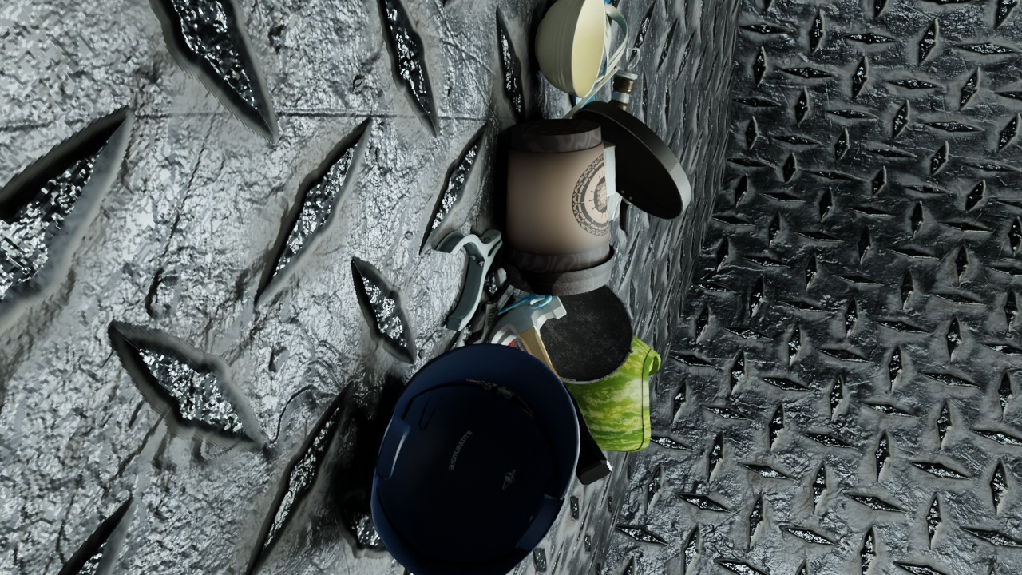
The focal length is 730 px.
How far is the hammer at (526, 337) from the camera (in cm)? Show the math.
Opposite edges: (503, 307), (611, 470)
Physical size across the line of sight: about 26.9 cm
Apparent size = sqrt((611 - 503)^2 + (470 - 307)^2) = 196 px
Distance = focal length * physical size / apparent size = 730 * 26.9 / 196 = 100.2 cm
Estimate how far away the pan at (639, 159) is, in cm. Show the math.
Opposite edges: (604, 102), (672, 219)
Physical size across the line of sight: about 21.9 cm
Apparent size = sqrt((672 - 604)^2 + (219 - 102)^2) = 135 px
Distance = focal length * physical size / apparent size = 730 * 21.9 / 135 = 118.4 cm
